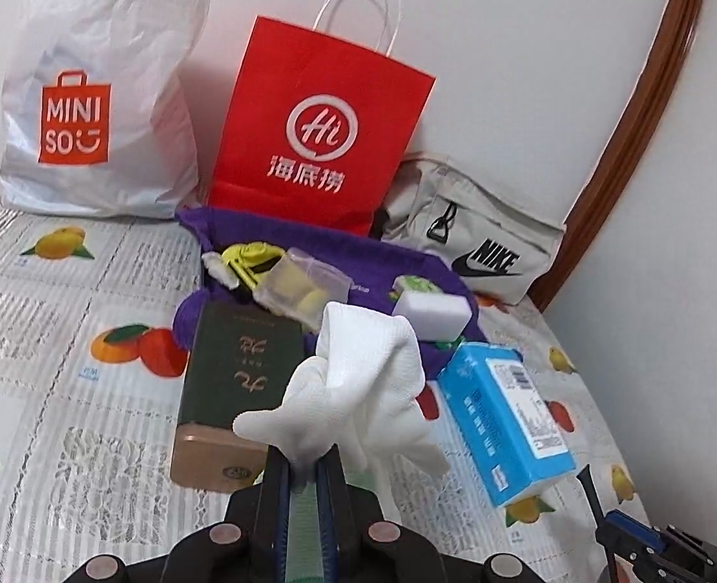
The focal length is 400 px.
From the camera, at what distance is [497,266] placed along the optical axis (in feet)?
2.015

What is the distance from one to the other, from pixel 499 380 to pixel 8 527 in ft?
1.356

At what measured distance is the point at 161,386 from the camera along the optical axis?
26.4cm

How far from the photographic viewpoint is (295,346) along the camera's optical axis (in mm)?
274

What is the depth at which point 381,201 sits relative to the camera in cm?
53.9

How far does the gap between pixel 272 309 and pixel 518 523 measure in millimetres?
301

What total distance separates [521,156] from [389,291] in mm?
418

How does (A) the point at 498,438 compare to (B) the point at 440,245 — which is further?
(B) the point at 440,245

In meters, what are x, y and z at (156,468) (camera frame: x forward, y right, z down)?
(0.214, -0.129, 0.113)

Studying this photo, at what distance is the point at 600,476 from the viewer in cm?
41.7

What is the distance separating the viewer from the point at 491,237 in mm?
590

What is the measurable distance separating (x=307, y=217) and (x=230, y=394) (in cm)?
34.3

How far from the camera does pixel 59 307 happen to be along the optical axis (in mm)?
275

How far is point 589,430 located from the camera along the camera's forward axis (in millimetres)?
487

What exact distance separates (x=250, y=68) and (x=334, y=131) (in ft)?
0.417

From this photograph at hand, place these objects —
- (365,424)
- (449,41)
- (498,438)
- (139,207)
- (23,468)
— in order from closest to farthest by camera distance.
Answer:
(365,424)
(23,468)
(498,438)
(139,207)
(449,41)

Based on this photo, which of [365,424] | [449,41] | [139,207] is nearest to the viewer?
[365,424]

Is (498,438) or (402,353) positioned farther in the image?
(498,438)

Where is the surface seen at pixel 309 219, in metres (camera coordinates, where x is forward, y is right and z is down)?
(0.525, -0.064, -0.097)

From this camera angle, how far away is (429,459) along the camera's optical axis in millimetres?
158

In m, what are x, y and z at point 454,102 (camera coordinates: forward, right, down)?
(0.596, 0.166, -0.316)

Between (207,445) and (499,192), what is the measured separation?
562 mm

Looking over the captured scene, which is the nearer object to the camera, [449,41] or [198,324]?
[198,324]
